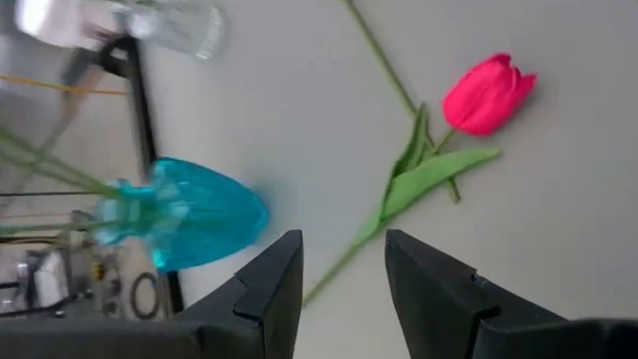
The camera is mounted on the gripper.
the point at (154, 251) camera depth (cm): 25.6
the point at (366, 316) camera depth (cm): 25.2
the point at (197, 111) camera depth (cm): 41.4
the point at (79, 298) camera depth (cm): 234.3
